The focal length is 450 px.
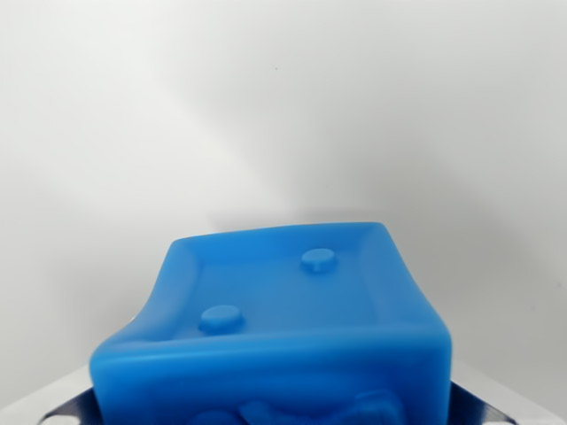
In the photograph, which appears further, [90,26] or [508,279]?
[508,279]

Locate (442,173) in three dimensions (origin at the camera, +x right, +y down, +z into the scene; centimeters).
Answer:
(4.6, -1.2, 13.6)

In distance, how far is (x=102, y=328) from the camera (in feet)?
0.493

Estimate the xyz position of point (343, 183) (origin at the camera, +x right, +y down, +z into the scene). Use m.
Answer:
(0.016, -0.009, 0.137)

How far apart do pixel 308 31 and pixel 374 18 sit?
0.018 meters

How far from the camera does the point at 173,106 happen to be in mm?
130

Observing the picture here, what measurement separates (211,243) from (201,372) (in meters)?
0.041

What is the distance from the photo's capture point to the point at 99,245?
5.59 inches

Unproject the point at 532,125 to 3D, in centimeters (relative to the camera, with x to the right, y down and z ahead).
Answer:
(7.1, -2.6, 13.2)

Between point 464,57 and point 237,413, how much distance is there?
10.9cm

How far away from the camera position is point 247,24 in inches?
4.89

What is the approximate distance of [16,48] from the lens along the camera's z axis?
12.6 cm

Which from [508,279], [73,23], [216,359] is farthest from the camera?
[508,279]

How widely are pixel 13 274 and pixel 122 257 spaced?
0.036 m

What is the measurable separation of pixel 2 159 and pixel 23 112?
16 mm

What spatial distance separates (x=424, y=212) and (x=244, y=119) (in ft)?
0.203

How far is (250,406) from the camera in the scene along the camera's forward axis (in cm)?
7.6

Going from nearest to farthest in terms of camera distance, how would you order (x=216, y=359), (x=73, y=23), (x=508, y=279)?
1. (x=216, y=359)
2. (x=73, y=23)
3. (x=508, y=279)

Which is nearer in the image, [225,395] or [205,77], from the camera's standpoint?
[225,395]

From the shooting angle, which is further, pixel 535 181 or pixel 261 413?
pixel 535 181

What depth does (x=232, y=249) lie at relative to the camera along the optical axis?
107mm

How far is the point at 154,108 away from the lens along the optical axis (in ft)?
0.428

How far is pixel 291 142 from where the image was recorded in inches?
5.25
